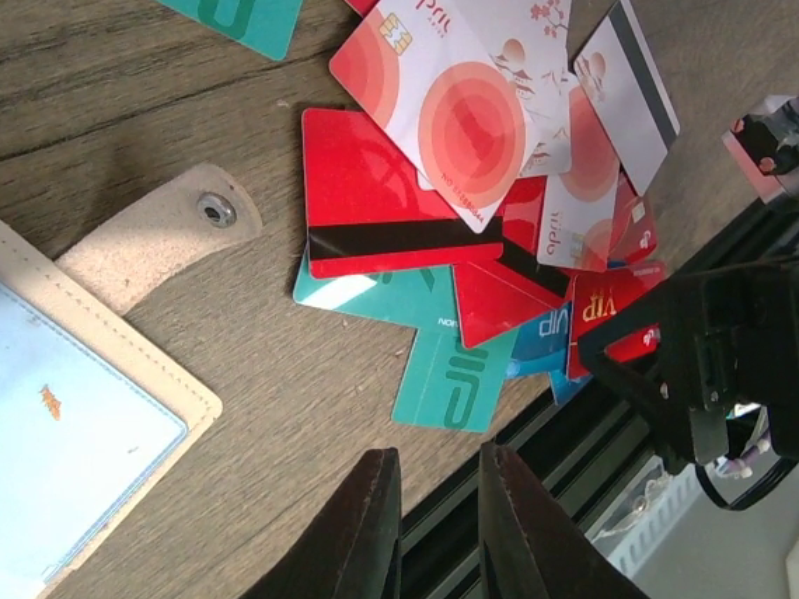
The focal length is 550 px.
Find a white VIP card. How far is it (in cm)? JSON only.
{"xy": [414, 65], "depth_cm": 18.9}
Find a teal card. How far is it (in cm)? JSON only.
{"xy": [452, 383], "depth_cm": 23.1}
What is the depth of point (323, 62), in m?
0.18
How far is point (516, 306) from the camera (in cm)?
24.2
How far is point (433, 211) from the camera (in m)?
0.20
